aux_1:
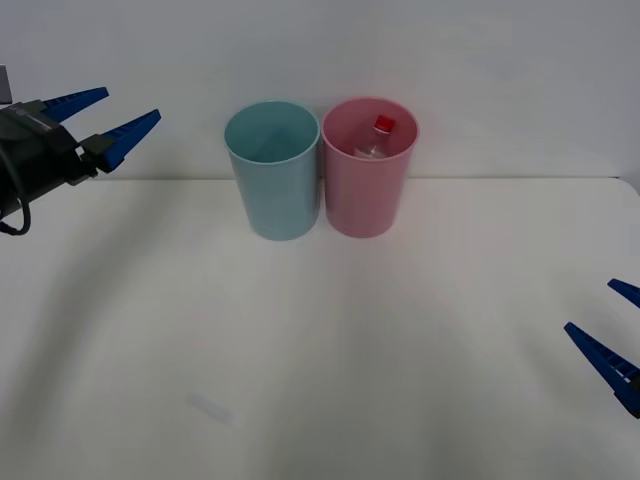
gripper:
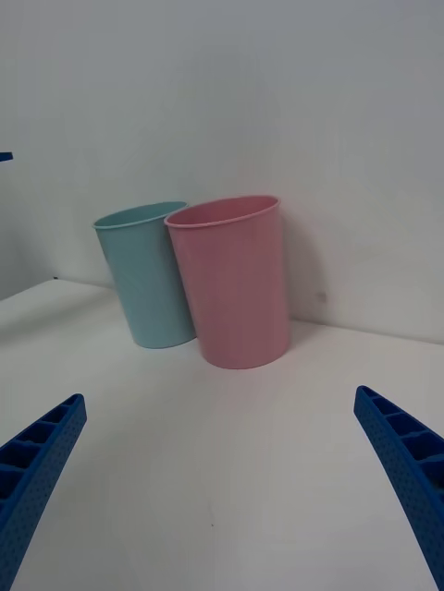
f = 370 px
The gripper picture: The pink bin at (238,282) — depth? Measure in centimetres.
47
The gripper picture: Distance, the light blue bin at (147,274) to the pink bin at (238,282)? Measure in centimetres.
17
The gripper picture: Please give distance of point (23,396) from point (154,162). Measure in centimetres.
46
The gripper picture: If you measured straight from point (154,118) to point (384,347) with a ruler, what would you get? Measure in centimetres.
53
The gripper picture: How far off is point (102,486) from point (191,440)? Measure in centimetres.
11
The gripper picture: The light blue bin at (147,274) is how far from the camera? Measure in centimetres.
57
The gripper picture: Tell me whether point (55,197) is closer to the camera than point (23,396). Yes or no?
No
